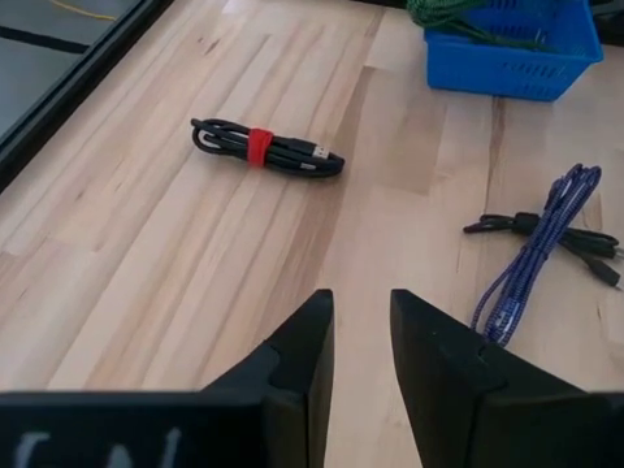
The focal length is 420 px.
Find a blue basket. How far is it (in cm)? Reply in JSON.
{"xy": [471, 66], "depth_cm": 38.0}
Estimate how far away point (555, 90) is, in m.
0.387
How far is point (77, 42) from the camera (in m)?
1.825
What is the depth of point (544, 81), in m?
0.380
